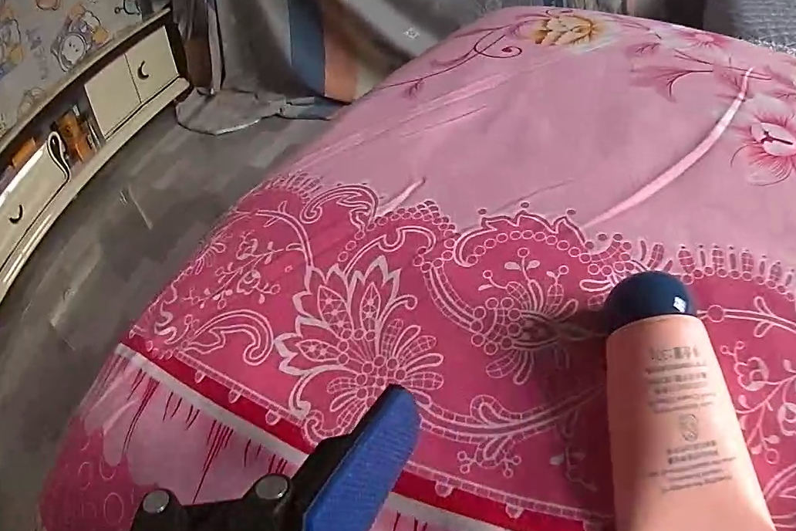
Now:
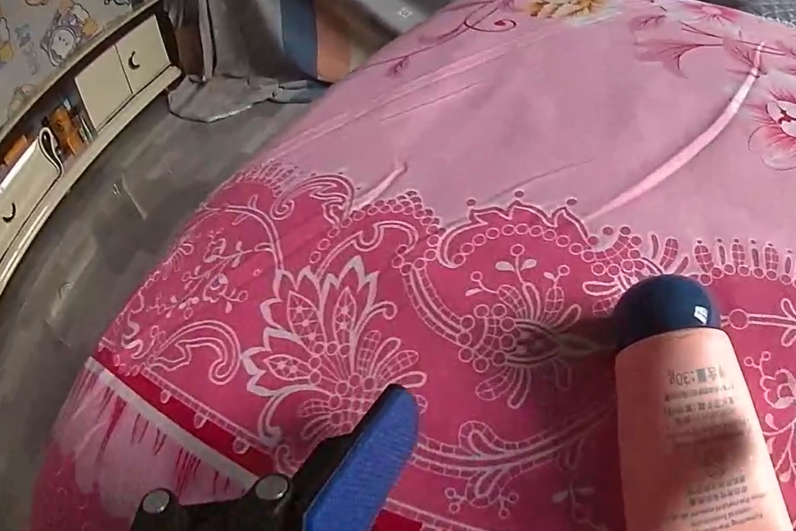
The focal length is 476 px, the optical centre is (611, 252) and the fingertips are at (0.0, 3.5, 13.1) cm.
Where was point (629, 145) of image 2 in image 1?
[623, 163]
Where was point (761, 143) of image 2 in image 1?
[743, 161]
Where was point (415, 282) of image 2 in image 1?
[434, 279]
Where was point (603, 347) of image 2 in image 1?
[596, 335]
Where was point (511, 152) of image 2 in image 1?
[516, 168]
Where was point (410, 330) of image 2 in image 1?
[429, 319]
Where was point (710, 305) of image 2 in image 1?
[689, 299]
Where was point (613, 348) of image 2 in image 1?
[604, 334]
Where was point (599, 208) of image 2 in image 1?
[595, 217]
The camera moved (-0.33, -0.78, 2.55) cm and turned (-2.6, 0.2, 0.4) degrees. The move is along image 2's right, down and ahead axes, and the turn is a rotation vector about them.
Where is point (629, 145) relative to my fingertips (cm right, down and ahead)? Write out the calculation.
Same point in image 1: (623, 163)
Lens distortion: small
With the camera's turn undone = (623, 163) rotated by (2.6, -0.2, -0.4) degrees = (621, 140)
Disparity in x = 621 - 629 = -8 px, too small to triangulate
Estimated depth ≈ 22.0 cm
Right of the camera = (x - centre x) · depth / focal length = (629 - 611) · 22.0 / 476 = 0.8 cm
Down from the camera = (y - centre y) · depth / focal length = (145 - 252) · 22.0 / 476 = -4.9 cm
Offset = (right, down, depth) - fingertips = (0.8, -4.9, 22.0) - (0.0, 3.5, 13.1) = (0.8, -8.4, 8.9) cm
Between the fingers? no
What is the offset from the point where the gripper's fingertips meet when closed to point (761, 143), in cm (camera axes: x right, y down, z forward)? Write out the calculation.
Same point in image 1: (743, 161)
Lens distortion: too large to triangulate
Estimated depth ≈ 23.2 cm
Right of the camera ≈ 7.7 cm
Down from the camera ≈ -5.6 cm
Offset = (right, down, depth) - fingertips = (7.7, -5.6, 23.2) - (0.0, 3.5, 13.1) = (7.7, -9.1, 10.1) cm
Between the fingers? no
